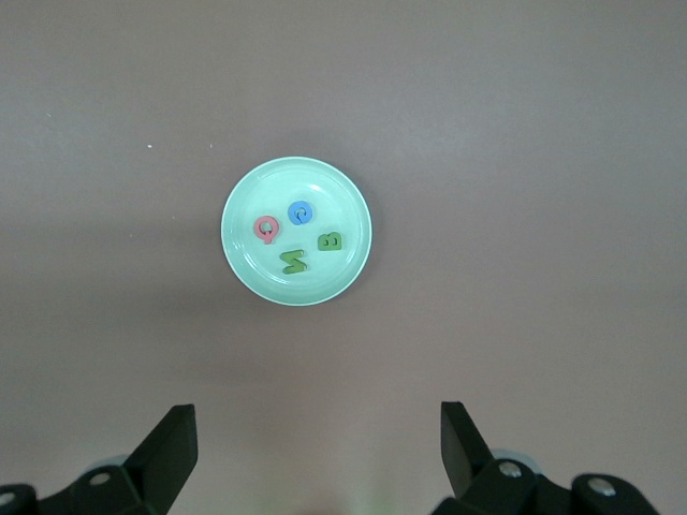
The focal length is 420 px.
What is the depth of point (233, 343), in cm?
60.3
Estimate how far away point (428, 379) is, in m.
0.615
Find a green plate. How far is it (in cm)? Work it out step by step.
Position in the image: (296, 224)
Edges: (243, 178), (349, 284)
Apparent size = sqrt((349 - 243)^2 + (284 - 178)^2) = 150 px
Real size ≈ 19.7 cm
Distance from the camera = focal length * real size / apparent size = 420 * 19.7 / 150 = 55.2 cm
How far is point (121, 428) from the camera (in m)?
0.630
